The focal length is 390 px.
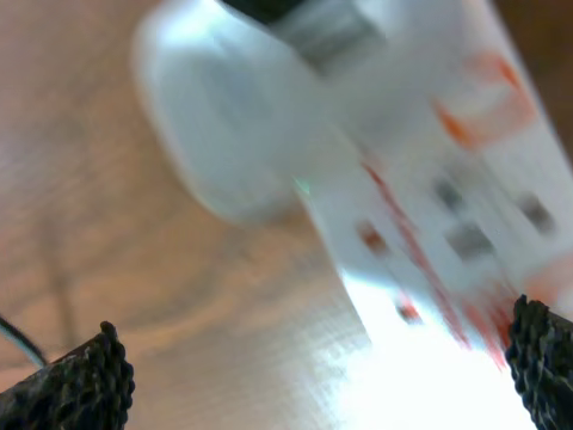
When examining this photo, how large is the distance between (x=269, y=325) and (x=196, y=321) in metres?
0.032

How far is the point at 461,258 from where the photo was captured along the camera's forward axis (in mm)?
98

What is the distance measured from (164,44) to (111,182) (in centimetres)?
9.9

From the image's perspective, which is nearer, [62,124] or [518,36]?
[518,36]

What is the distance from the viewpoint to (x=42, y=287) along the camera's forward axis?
0.188m

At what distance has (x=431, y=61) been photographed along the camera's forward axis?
0.065 metres

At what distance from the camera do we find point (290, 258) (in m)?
0.142

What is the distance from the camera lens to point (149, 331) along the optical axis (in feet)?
0.554

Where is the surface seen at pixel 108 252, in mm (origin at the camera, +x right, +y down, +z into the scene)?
(-77, 16, 171)

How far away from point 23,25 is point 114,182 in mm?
80

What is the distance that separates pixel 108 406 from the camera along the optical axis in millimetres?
91

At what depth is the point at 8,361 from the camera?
0.666ft

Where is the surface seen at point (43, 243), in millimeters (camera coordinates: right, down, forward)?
(-112, 13, 184)

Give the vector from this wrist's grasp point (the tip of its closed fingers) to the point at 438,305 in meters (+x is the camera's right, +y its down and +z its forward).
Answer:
(0.036, -0.010, 0.007)

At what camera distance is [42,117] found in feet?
0.571

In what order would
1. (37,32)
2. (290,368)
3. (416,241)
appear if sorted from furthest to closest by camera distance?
(37,32), (290,368), (416,241)

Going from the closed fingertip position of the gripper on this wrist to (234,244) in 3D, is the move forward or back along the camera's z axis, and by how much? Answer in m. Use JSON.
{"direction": "forward", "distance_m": 0.054}

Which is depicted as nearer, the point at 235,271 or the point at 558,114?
the point at 558,114

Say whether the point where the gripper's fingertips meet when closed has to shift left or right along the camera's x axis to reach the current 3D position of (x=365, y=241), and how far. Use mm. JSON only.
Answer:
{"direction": "right", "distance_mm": 17}

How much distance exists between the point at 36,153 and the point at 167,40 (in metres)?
0.131

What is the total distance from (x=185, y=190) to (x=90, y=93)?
0.059m

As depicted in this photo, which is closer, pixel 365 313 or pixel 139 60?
pixel 365 313

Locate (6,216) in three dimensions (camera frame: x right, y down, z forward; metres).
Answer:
(-0.133, 0.001, 0.190)

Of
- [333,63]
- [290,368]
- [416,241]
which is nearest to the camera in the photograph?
[333,63]

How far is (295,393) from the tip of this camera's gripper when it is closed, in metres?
0.064

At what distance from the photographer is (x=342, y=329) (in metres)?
0.139

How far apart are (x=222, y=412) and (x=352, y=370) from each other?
0.061 meters
